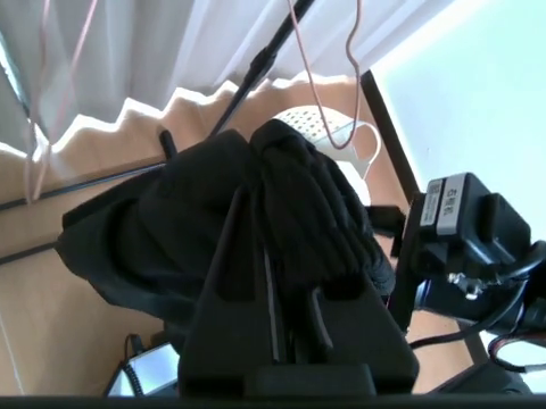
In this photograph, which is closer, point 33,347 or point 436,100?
point 33,347

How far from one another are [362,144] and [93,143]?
3.086 feet

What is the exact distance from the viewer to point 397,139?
1.737 metres

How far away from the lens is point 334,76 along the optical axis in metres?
1.723

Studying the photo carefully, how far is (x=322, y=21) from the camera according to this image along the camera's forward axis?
1.166 metres

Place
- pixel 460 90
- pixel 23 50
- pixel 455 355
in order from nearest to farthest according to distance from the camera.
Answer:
pixel 23 50, pixel 460 90, pixel 455 355

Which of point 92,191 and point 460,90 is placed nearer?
point 92,191

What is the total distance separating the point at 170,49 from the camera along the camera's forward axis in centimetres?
97.6

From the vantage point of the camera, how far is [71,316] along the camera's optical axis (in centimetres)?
110.3

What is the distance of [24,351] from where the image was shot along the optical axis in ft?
3.374

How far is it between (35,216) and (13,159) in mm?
200

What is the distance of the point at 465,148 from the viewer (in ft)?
4.901

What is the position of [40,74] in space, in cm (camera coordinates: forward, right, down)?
(82.9, -54.5, -30.6)

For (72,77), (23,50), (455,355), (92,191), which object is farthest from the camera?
(455,355)

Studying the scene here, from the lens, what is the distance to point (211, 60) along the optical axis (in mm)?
1196

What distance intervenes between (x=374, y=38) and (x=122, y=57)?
0.951 meters

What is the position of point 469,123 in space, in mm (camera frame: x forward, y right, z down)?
(1455, 739, -309)

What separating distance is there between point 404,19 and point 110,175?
1.182 metres

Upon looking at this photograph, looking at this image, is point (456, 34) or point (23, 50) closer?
point (23, 50)

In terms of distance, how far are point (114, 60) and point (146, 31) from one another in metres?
0.111

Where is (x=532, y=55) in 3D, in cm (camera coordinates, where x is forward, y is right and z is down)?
(121.7, 81.3, -47.0)

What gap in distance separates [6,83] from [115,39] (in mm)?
269

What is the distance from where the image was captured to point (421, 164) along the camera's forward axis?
168.7 cm
